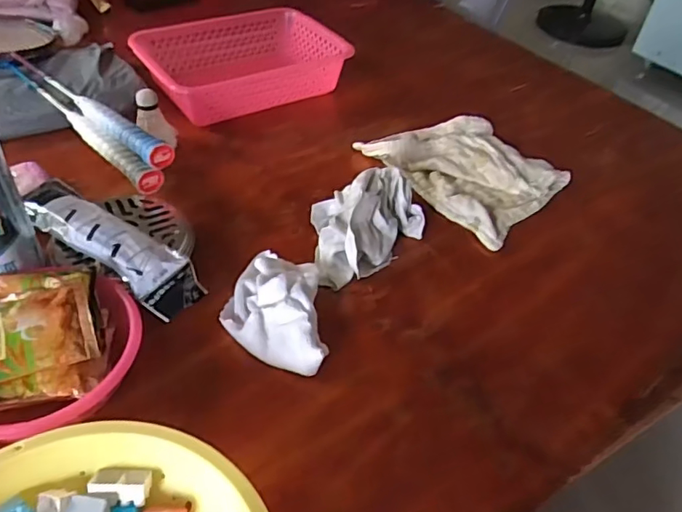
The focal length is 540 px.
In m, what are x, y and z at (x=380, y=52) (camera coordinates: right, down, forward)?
(0.074, -0.380, 1.014)

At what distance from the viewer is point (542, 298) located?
0.590m

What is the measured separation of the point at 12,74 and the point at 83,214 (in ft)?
1.340

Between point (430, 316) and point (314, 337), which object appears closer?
point (314, 337)

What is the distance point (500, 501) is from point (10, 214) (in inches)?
19.19

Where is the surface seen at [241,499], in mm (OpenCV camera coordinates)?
(-68, 165, 368)

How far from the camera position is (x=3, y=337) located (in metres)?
0.439

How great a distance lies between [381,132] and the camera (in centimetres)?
82.7

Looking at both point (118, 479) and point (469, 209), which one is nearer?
point (118, 479)

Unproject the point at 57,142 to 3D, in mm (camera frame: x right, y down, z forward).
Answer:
(-384, -154, 736)

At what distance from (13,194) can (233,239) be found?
0.222 m

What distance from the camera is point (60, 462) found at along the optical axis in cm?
39.2

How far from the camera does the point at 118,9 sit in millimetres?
1070

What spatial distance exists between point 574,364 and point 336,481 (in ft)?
0.866

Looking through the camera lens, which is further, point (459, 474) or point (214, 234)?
point (214, 234)

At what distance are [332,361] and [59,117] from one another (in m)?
0.528

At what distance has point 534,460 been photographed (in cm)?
47.6

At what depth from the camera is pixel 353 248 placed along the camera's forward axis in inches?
22.69

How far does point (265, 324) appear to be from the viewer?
52.0 centimetres

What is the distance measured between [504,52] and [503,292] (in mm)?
625

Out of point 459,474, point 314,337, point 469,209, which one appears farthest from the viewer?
point 469,209

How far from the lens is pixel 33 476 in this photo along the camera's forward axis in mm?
381

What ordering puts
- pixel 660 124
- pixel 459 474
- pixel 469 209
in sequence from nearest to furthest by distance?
pixel 459 474 → pixel 469 209 → pixel 660 124
